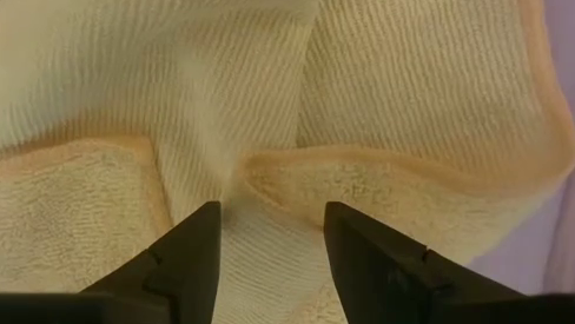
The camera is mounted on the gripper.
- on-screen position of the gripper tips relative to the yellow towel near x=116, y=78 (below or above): Below.
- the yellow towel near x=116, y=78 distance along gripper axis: 1.4 centimetres.
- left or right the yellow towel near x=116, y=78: Left.
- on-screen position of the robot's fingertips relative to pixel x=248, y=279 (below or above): Above.
